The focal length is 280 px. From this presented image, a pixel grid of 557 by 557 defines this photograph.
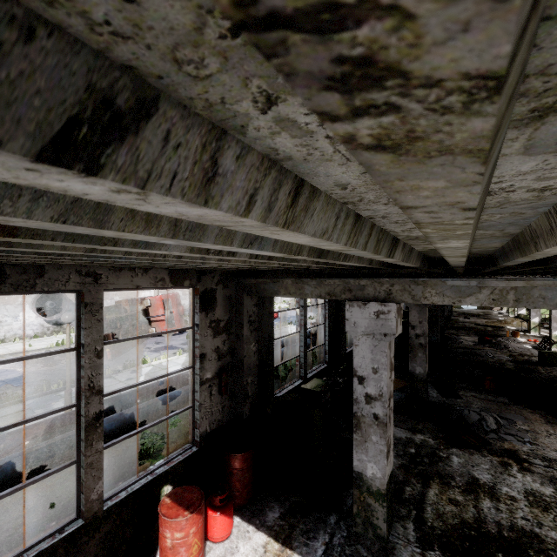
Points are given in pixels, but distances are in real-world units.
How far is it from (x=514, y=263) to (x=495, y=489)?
5526 mm

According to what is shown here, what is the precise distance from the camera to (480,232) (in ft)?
6.64

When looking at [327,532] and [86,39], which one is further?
[327,532]

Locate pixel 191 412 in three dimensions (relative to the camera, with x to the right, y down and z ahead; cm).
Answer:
(-172, 265, 549)

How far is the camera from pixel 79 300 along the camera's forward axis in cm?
384

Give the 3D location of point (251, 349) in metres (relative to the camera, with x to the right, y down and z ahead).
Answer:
(-0.63, 1.63, 6.40)

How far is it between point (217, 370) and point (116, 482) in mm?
3362

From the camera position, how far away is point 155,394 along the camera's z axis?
26.3 ft

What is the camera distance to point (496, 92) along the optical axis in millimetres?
245

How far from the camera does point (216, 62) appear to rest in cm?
42

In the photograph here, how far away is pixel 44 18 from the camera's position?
351 mm

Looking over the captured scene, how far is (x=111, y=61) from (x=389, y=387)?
5.19 meters

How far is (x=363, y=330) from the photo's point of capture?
470 cm

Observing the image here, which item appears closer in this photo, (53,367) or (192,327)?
(192,327)

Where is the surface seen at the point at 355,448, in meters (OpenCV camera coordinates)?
(1.32, 2.92, 4.77)

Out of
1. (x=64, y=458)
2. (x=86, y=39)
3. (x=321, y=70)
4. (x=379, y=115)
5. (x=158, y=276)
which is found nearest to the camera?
(x=321, y=70)

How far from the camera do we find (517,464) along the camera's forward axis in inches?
256

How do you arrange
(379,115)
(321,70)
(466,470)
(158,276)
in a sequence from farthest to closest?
(466,470) → (158,276) → (379,115) → (321,70)

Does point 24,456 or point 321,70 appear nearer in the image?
point 321,70

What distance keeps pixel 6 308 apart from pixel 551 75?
26.5 m

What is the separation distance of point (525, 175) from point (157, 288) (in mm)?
4903

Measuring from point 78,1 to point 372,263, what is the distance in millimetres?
3722

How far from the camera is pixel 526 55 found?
352 mm
